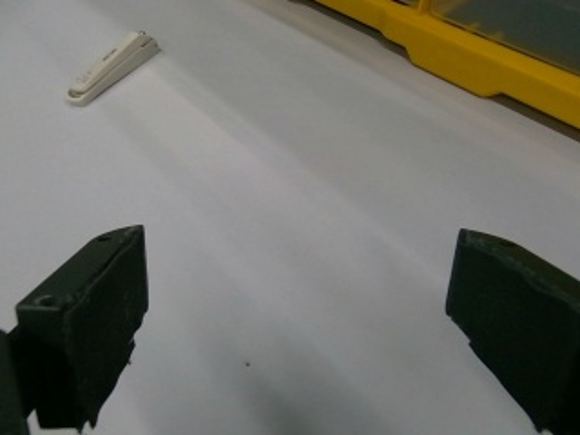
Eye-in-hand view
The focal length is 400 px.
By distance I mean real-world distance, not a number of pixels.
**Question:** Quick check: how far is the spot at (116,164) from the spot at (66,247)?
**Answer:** 5.3 cm.

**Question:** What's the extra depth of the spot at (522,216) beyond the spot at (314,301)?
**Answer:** 2.7 cm.

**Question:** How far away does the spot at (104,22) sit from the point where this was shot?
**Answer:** 29.0 cm.

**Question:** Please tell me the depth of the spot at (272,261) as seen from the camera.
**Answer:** 16.7 cm.

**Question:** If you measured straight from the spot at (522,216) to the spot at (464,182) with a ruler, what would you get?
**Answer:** 2.9 cm.

